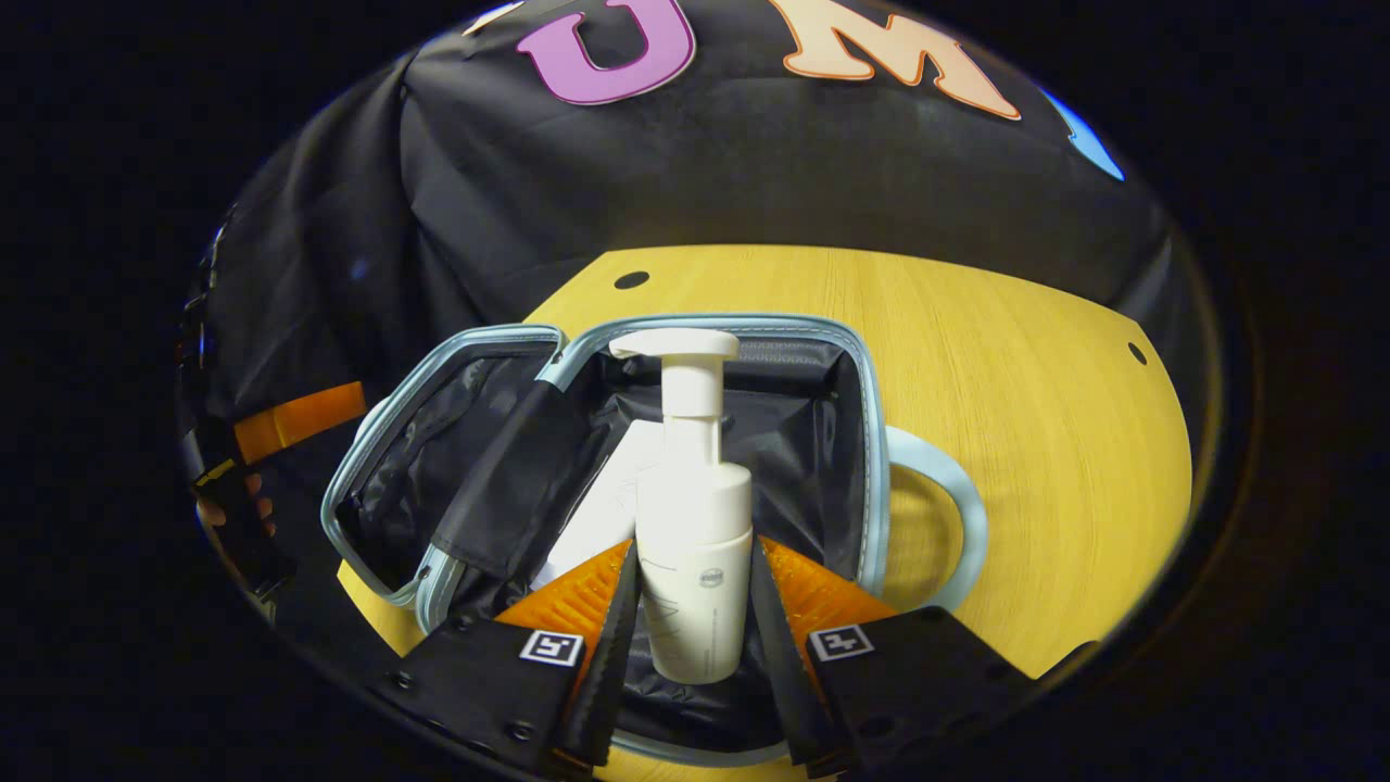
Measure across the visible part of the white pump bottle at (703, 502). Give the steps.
Actual size ≈ 3.8 cm
Edges: (637, 511), (751, 497)
Size in the image = √((751 − 637)² + (511 − 497)²) = 115 px
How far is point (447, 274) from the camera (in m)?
0.622
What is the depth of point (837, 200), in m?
0.388
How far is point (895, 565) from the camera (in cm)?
17.9
